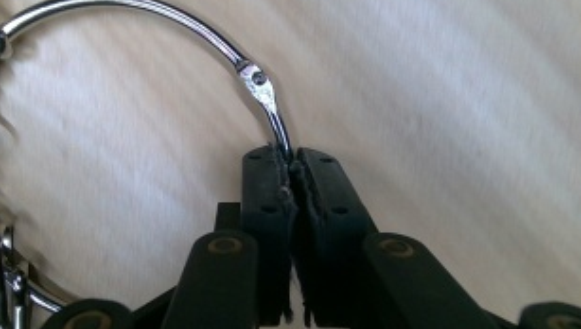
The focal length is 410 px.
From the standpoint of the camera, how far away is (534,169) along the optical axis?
12.2cm

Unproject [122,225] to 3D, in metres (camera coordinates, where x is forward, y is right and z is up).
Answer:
(0.112, -0.048, -0.017)

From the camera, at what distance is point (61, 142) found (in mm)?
106

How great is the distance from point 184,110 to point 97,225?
4.1cm

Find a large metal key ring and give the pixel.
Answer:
[139, 12]

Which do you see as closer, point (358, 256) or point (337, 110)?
point (358, 256)

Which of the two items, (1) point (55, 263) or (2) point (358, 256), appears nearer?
(2) point (358, 256)

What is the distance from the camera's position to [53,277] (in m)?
0.113

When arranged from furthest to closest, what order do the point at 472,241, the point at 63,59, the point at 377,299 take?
the point at 472,241
the point at 63,59
the point at 377,299

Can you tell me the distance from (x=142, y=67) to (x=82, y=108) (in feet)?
0.065

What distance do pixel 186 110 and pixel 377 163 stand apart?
5.4 cm

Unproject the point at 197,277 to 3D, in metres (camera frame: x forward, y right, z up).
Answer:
(0.060, -0.014, -0.017)

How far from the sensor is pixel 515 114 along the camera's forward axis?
0.119 m

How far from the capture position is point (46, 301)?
0.336 ft

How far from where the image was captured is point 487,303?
0.423 feet

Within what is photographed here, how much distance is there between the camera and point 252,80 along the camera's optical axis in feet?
0.352

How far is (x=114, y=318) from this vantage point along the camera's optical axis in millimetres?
52

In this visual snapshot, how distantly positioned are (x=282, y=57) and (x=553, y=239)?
95mm
